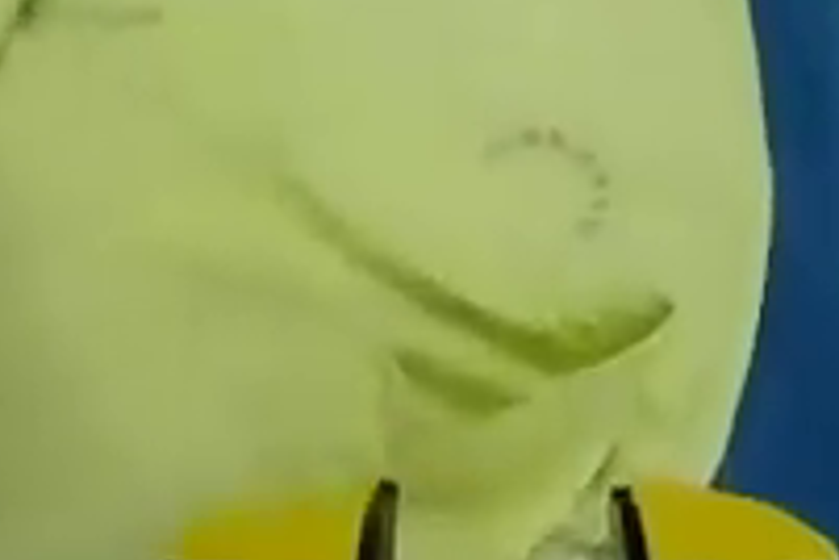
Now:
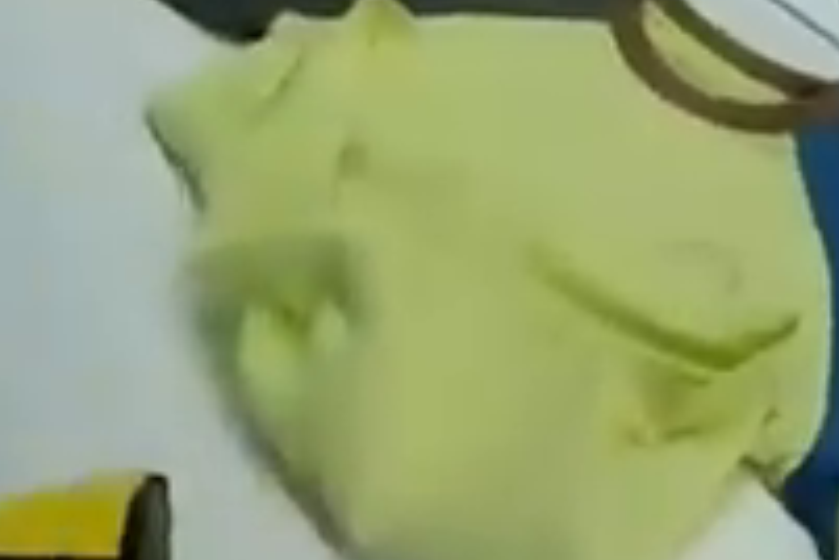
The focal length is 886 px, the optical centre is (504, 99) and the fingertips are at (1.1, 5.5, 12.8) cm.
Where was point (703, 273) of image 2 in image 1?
[547, 194]
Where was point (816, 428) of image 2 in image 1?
[718, 455]
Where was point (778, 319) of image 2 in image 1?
[646, 299]
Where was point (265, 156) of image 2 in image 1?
out of view
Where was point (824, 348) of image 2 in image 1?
[745, 326]
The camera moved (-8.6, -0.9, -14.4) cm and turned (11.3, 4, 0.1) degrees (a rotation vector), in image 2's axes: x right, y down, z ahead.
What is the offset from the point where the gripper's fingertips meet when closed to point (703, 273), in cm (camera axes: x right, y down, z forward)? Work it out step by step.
In image 1: (547, 194)
Lens distortion: small
With the camera's turn undone = (547, 194) rotated by (-11.3, -4, -0.1) degrees = (486, 377)
Parallax in x = 486 − 703 = -217 px
Pixels from centre = 486 − 504 = -18 px
Depth = (focal length × move right − pixels from centre × move ahead) / parallax = (886 × (-8.6) − (-18) × (-14.4)) / (-217) = (-7619.6 − 259.2) / (-217) = -7878.8 / (-217) = 36.3 cm
Right of the camera ≈ 8.4 cm
Down from the camera ≈ 7.3 cm
Offset = (right, down, depth) − fingertips = (8.4, 7.3, 36.3) − (1.1, 5.5, 12.8) = (7.3, 1.8, 23.5) cm
Would the fingertips close on that exact spot? no
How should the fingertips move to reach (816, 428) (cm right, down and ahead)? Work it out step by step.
In image 1: (718, 455)
Lens distortion: large, but it mostly cancels out here
With the camera's turn undone = (718, 455) rotated by (-11.3, -4, -0.1) degrees = (673, 671)
Parallax in y = 671 − 428 = 243 px
Pixels from centre = 671 − 99 = 572 px
Depth = (focal length × move down − pixels from centre × move ahead) / parallax = (886 × (-0.9) − 572 × (-14.4)) / 243 = (-797.4 − (-8236.8)) / 243 = 7439.4 / 243 = 30.6 cm
Right of the camera ≈ 11.9 cm
Down from the camera ≈ 12.5 cm
Offset = (right, down, depth) − fingertips = (11.9, 12.5, 30.6) − (1.1, 5.5, 12.8) = (10.8, 7.0, 17.8) cm
Would the fingertips close on that exact spot? no
